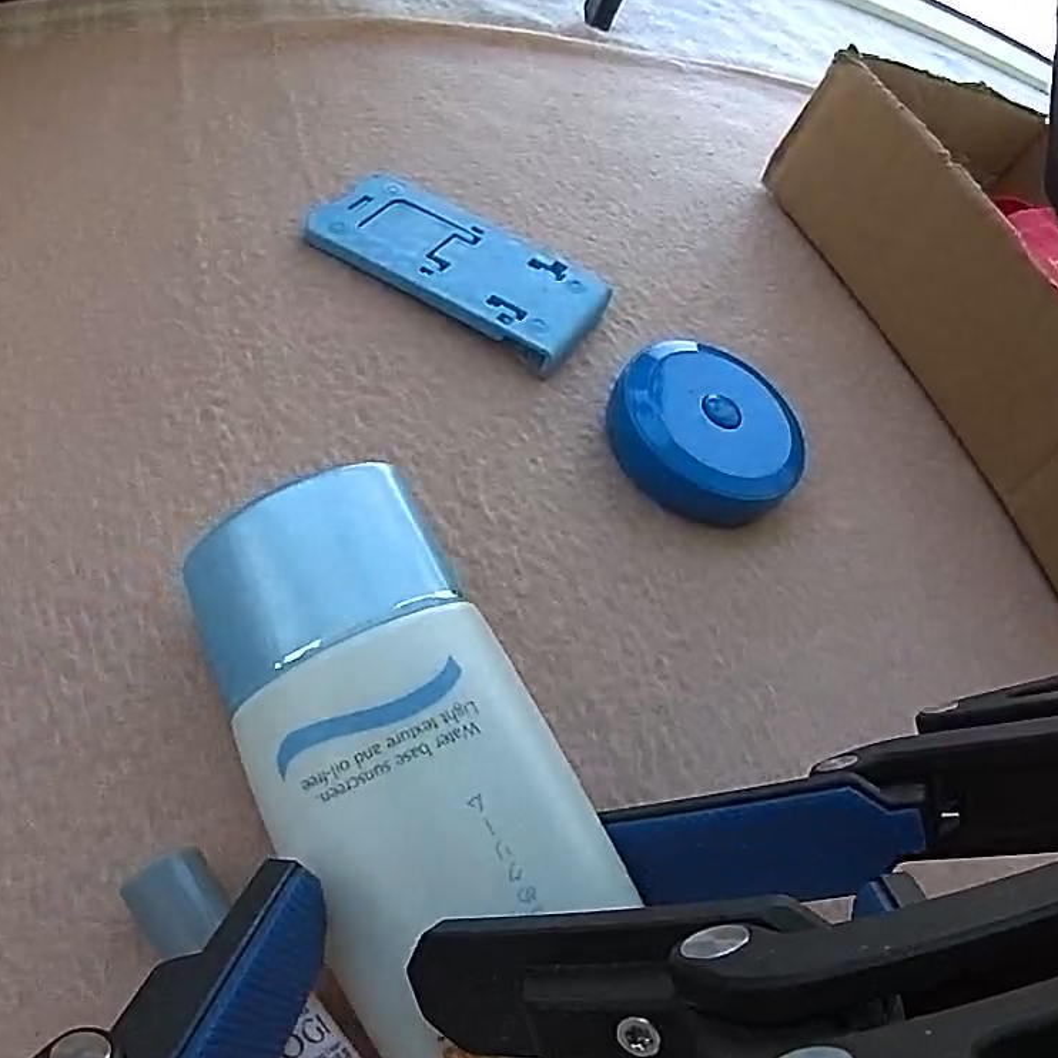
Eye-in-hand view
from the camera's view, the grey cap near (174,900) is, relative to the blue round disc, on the left.
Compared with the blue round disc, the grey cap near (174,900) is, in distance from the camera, closer.
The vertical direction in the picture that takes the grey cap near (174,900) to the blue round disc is up.
